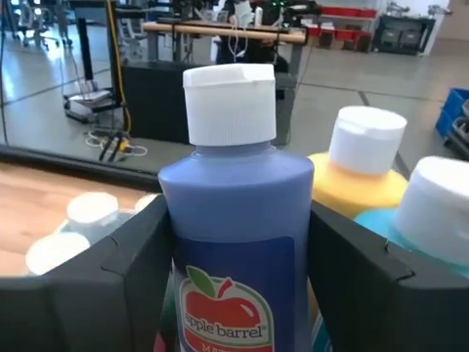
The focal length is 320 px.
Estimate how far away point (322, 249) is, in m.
0.09
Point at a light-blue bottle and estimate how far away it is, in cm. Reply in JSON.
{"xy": [450, 230], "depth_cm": 8.4}
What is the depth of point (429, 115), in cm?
338.8
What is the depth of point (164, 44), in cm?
273.2
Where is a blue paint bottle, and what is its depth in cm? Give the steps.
Pixel: (235, 243)
Endpoints: (168, 208), (310, 208)
Span in the image = 310 - 168 = 142 px
True span: about 4.1 cm
Distance from the camera = focal length * true span / span in the image = 320 * 4.1 / 142 = 9.2 cm
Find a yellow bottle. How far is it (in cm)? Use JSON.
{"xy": [358, 167], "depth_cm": 13.1}
